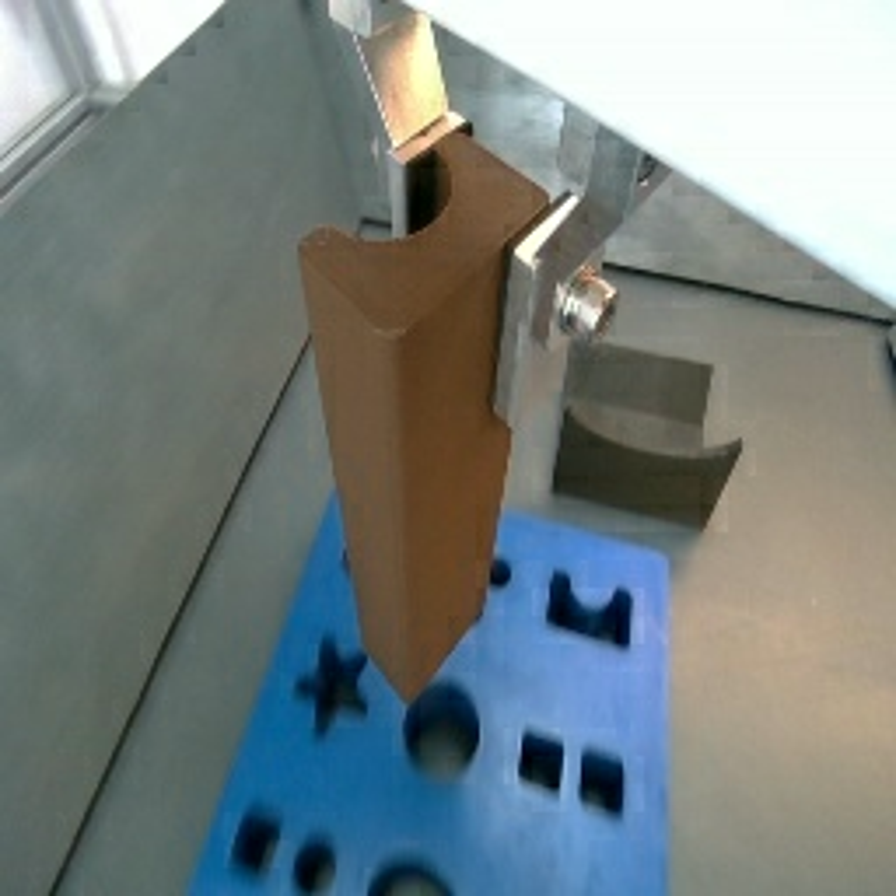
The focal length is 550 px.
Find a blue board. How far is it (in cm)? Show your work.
Position in the image: (537, 757)
Endpoints: (260, 698), (666, 698)
Apparent size = 666 - 260 = 406 px
Real size ≈ 23.2 cm
Distance = focal length × real size / apparent size = 550 × 23.2 / 406 = 31.4 cm
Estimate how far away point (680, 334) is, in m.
0.527
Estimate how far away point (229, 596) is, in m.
0.403
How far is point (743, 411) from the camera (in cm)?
47.8
